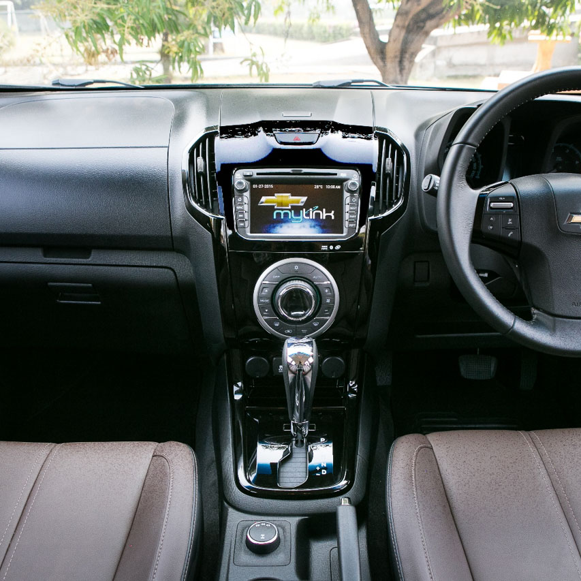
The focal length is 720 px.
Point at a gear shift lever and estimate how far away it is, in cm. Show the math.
Pixel: (300, 383)
Edges: (299, 444), (301, 338)
Apparent span = √((301 − 299)² + (444 − 338)²) = 106 px
Actual span ≈ 14.6 cm
Distance = focal length × actual span ÷ apparent span = 720 × 14.6 ÷ 106 = 99.2 cm
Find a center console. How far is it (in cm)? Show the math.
Pixel: (292, 297)
Edges: (282, 577), (302, 112)
Apparent span = √((302 − 282)² + (577 − 112)²) = 465 px
Actual span ≈ 67.0 cm
Distance = focal length × actual span ÷ apparent span = 720 × 67.0 ÷ 465 = 103.7 cm
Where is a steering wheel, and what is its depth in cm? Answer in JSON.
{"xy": [579, 224], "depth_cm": 90.8}
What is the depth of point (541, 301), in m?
0.919
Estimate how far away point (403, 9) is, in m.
1.153
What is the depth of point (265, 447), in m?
1.114
